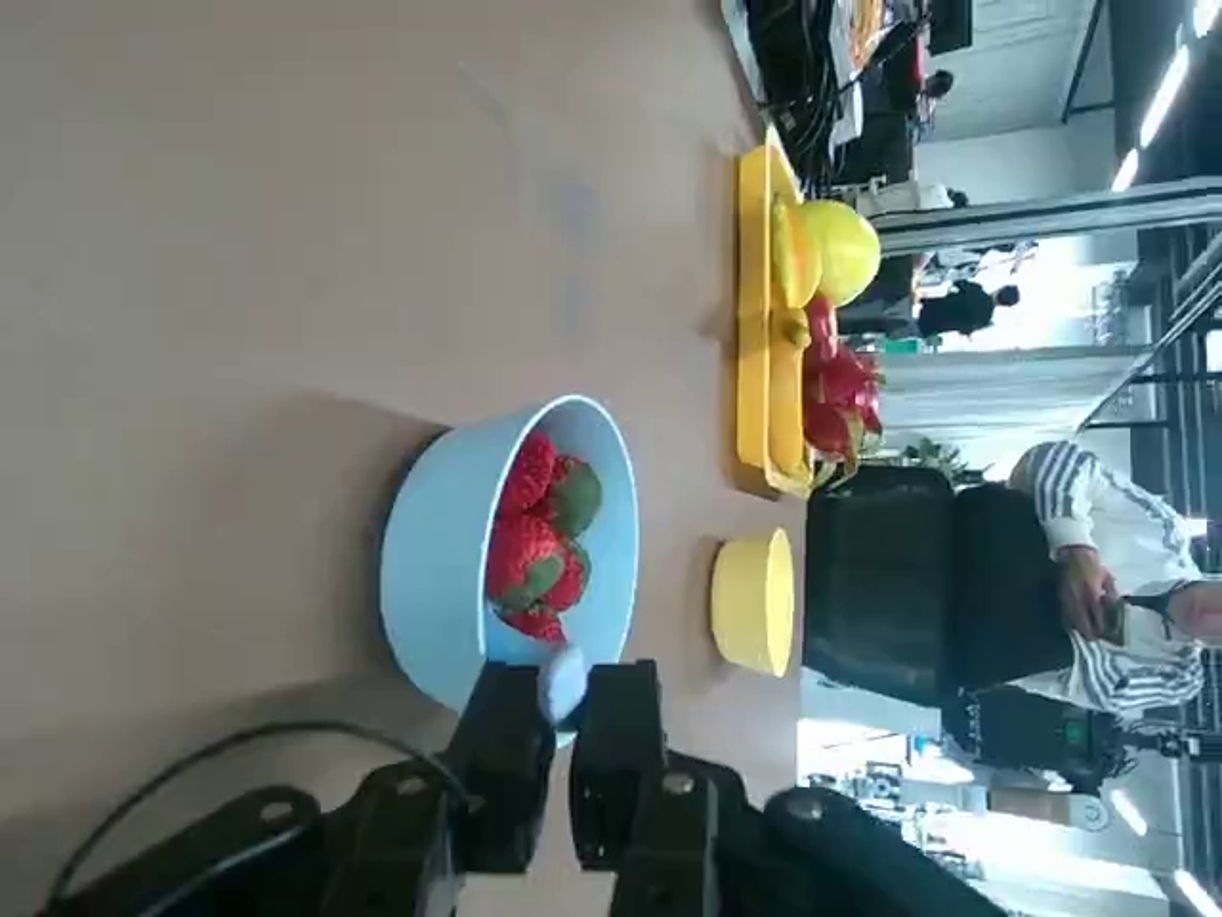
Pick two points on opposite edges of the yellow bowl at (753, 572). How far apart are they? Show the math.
Actual size ≈ 9.9 cm
Opposite edges: (752, 539), (752, 669)
Size in the image = 669 − 539 = 130 px
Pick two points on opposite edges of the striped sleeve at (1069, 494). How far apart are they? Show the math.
Actual size ≈ 12.1 cm
Opposite edges: (1033, 498), (1099, 491)
Size in the image = √((1099 − 1033)² + (498 − 491)²) = 66 px
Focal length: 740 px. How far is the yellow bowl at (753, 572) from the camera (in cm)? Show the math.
Depth = focal length × actual size / size in the image = 740 × 9.9 / 130 = 56.4 cm
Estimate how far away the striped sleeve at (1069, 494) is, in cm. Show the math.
Depth = focal length × actual size / size in the image = 740 × 12.1 / 66 = 135.7 cm
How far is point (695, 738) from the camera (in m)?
0.538
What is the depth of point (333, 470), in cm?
21.6
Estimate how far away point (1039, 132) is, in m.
5.995
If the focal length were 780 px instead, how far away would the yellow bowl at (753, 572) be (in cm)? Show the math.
Depth = focal length × actual size / size in the image = 780 × 9.9 / 130 = 59.4 cm
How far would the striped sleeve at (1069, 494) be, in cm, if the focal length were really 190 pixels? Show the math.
Depth = focal length × actual size / size in the image = 190 × 12.1 / 66 = 34.8 cm
